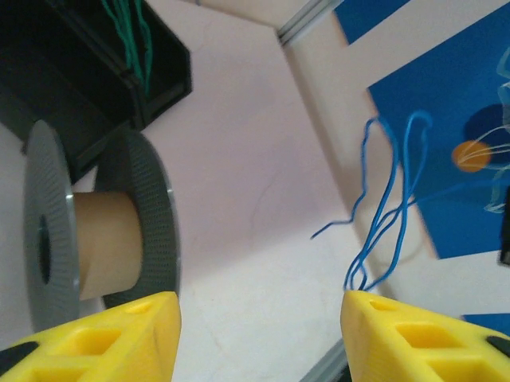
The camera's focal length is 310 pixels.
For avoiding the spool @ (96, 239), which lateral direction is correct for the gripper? right
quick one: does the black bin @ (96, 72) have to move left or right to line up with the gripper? right
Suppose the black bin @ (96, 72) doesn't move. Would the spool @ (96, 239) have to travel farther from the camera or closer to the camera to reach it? farther
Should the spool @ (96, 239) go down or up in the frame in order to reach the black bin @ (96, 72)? up
